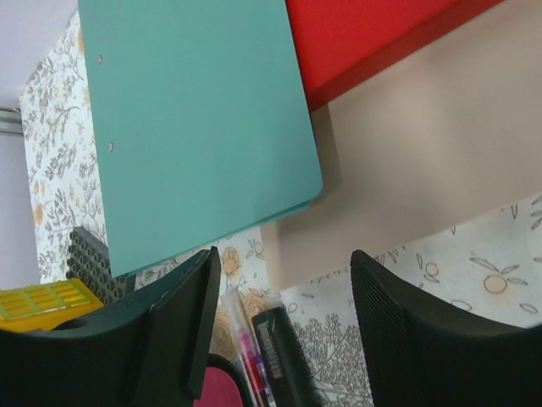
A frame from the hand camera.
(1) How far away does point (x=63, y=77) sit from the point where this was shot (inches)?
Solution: 17.8in
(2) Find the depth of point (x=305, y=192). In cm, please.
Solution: 17.1cm
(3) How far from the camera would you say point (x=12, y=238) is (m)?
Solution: 0.561m
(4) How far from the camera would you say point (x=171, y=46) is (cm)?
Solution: 25.9cm
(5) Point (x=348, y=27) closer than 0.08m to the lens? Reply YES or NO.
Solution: NO
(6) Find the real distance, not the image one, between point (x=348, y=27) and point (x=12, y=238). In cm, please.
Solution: 59.7cm
